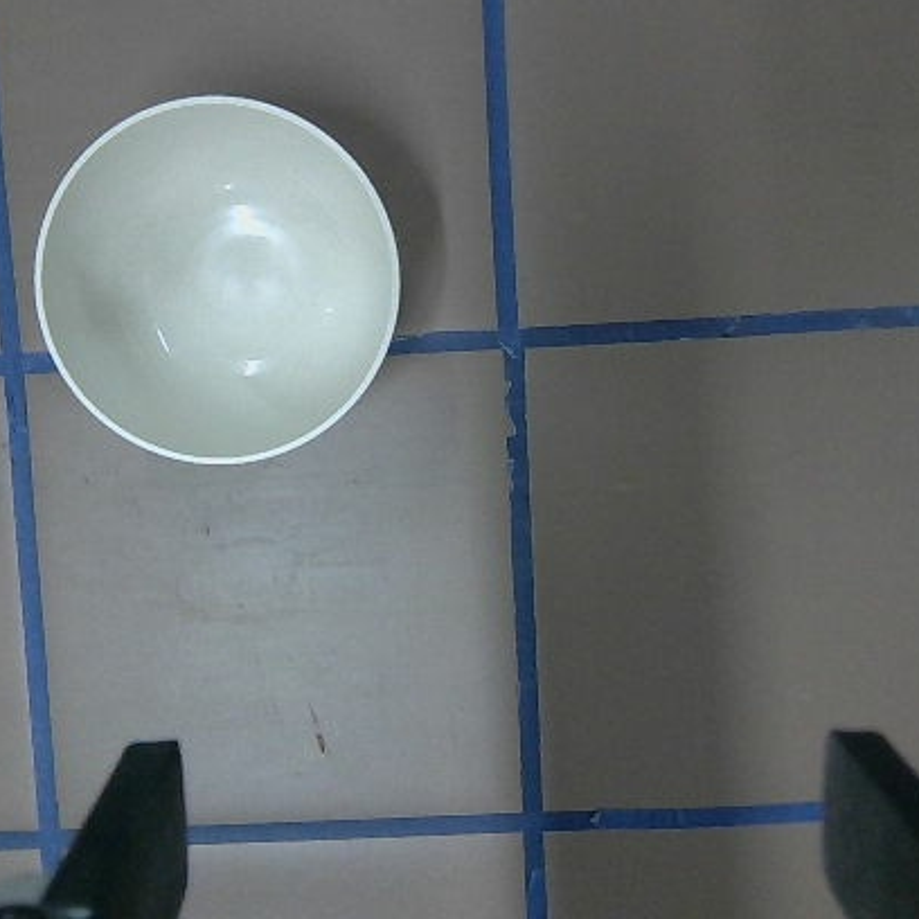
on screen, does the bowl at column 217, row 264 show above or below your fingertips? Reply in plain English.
In the image, the bowl at column 217, row 264 is above the fingertips.
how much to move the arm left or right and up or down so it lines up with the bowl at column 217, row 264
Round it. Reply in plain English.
Correction is 11 cm to the left and 7 cm up.
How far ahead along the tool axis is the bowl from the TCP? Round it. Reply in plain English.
34 cm in the pointing direction.
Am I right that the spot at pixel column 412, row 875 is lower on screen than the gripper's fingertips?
Yes.
